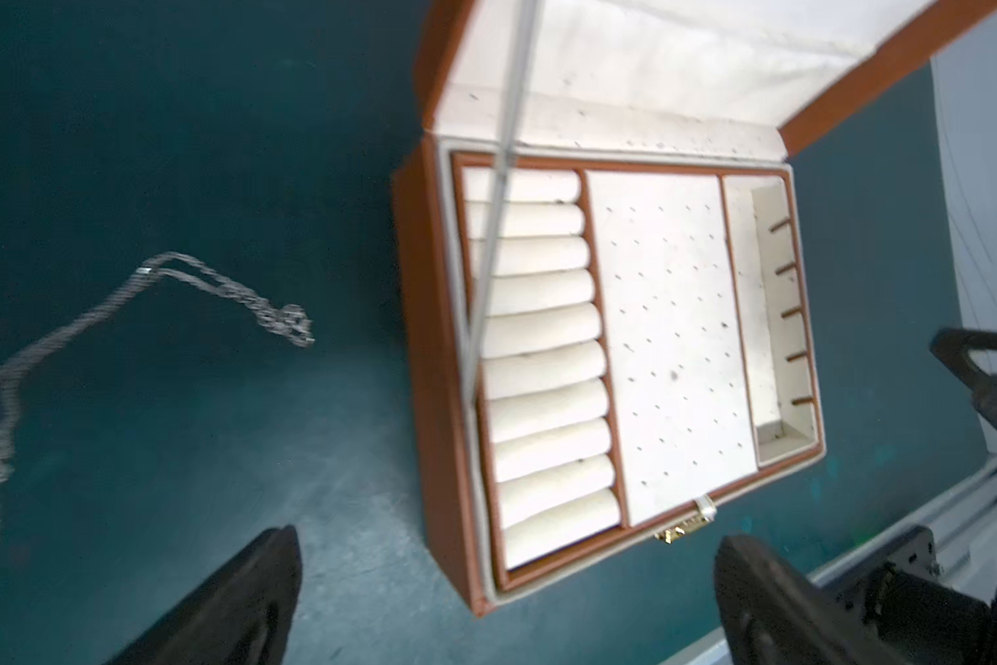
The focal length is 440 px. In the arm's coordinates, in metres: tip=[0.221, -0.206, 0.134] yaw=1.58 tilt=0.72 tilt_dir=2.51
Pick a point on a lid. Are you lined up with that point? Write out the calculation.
Lid: at (703, 28)
Going straight down, the gripper lands at: (384, 445)
Gap right in the picture ≈ 0.102 m
Gap up in the picture ≈ 0.161 m
Picture right, in the arm's axes = (cos(yaw), sin(yaw)) = (cos(1.58), sin(1.58)) = (-0.009, 1.000)
Picture up, in the arm's axes = (-sin(yaw), cos(yaw)) = (-1.000, -0.009)
Move = gap right × picture right + gap up × picture up = 0.102 × (-0.009, 1.000) + 0.161 × (-1.000, -0.009) = (-0.162, 0.101) m
Goal = tip + move = (0.221, -0.206) + (-0.162, 0.101) = (0.059, -0.105) m
Length of the move = √((-0.162)² + 0.101²) = 0.191 m
Lined up (within 0.02 m)? 0.191 ≥ 0.02, so no
